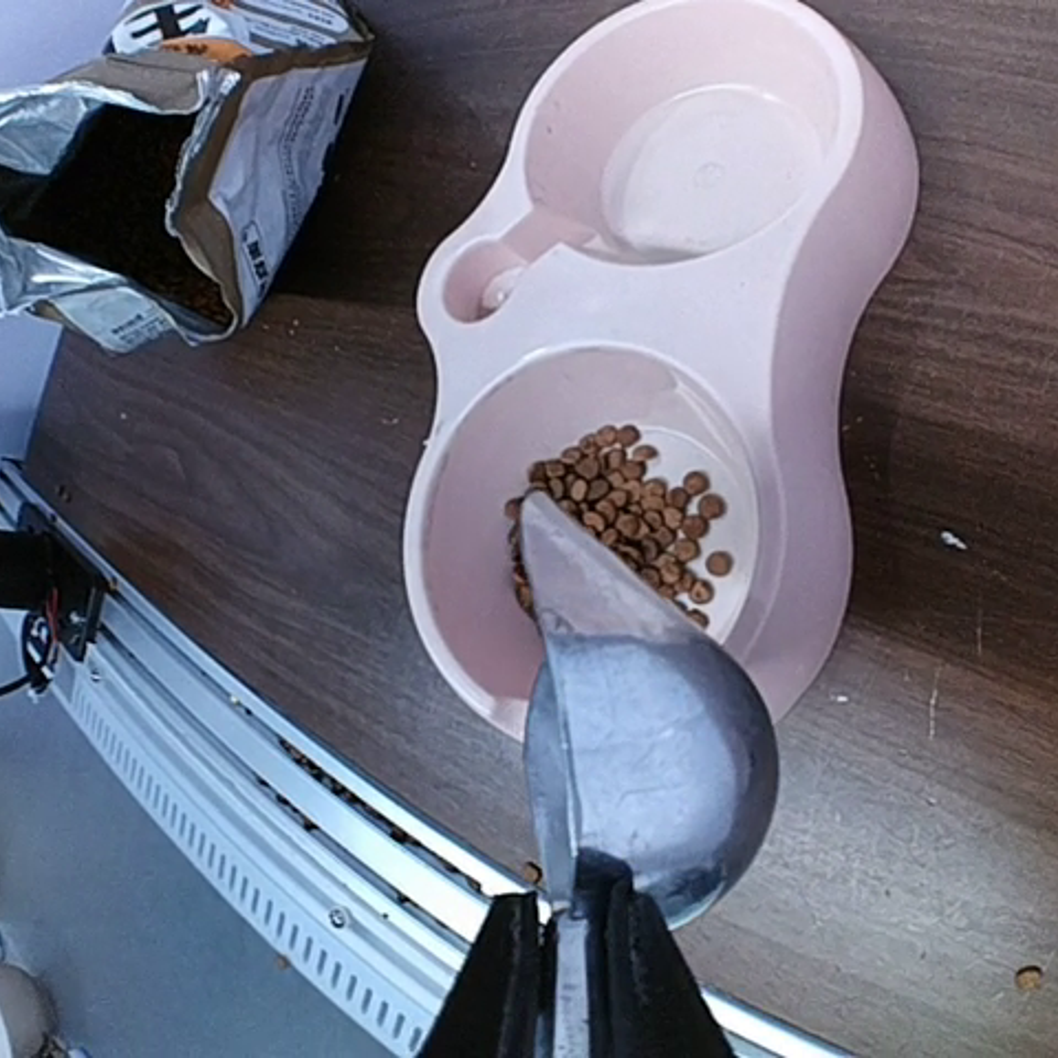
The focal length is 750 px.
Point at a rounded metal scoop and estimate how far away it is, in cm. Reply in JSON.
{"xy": [651, 739], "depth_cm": 9.6}
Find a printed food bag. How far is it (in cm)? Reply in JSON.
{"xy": [181, 115], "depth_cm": 21.6}
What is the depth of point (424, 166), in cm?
36.4
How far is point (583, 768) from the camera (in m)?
0.092
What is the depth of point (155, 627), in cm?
43.2
